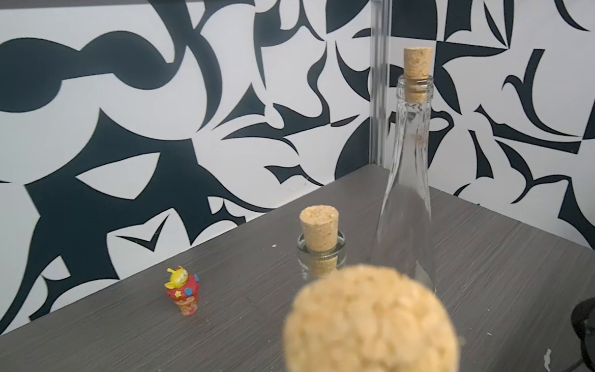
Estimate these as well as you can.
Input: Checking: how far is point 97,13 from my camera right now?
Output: 53.0 cm.
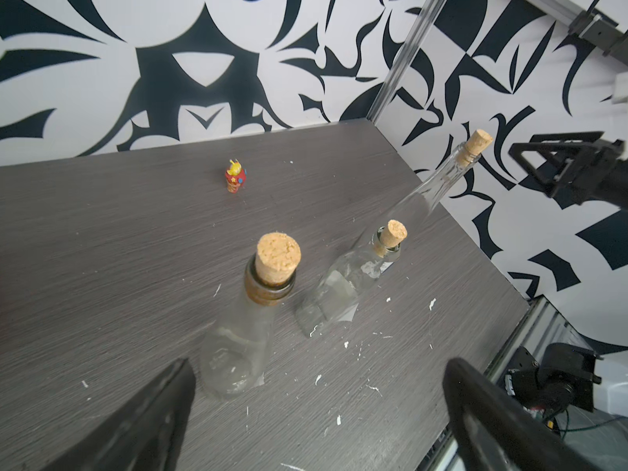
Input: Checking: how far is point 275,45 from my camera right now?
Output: 55.8 cm.
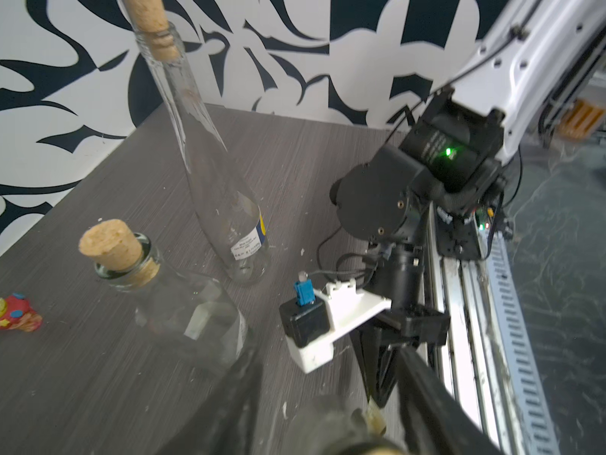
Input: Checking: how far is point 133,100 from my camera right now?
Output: 68.8 cm.
